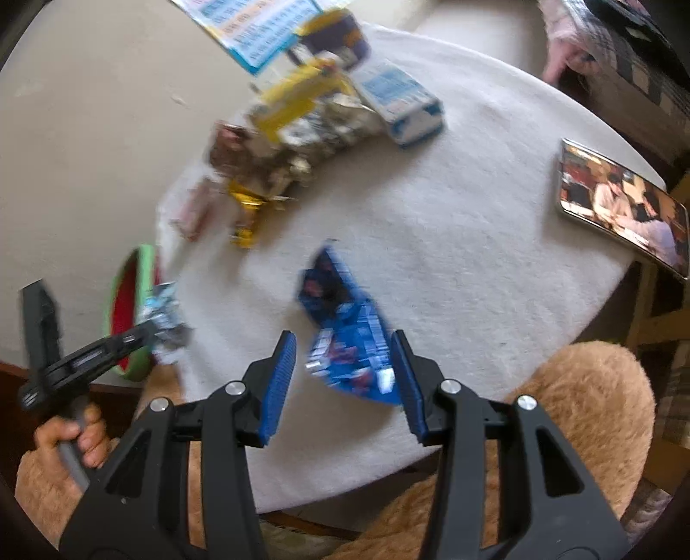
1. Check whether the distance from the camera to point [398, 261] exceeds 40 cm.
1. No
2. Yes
1
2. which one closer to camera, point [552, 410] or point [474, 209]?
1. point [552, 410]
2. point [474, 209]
1
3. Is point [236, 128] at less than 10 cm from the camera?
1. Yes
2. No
2
